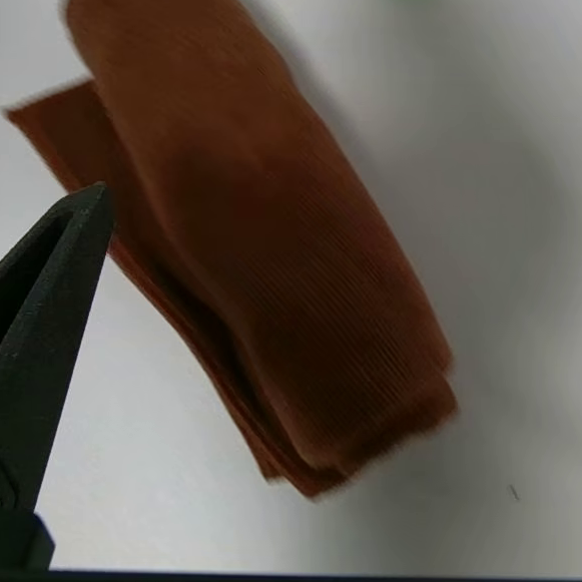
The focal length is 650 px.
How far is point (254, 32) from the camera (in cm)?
19.5
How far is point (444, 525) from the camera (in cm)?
20.7
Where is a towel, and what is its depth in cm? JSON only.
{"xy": [254, 248], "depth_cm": 17.2}
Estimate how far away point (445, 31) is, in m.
0.239
